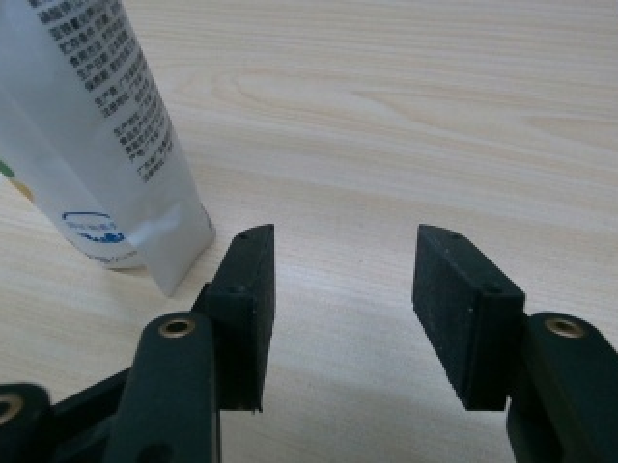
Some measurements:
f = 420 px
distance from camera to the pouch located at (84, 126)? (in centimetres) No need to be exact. 10 centimetres.
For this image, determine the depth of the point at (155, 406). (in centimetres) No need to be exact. 5 centimetres.
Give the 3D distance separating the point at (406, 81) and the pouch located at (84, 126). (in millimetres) 177 millimetres.
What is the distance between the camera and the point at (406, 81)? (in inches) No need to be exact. 9 inches.
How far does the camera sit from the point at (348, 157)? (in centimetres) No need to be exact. 20 centimetres.
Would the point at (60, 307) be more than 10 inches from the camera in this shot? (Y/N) N.
